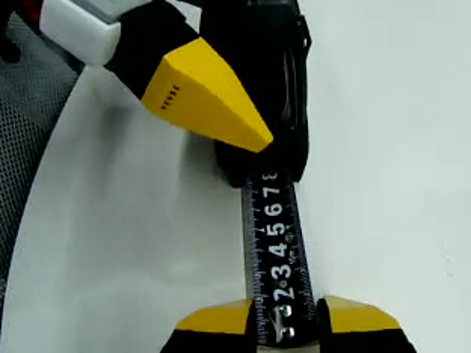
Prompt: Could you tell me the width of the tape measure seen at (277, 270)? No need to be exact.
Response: 2 cm

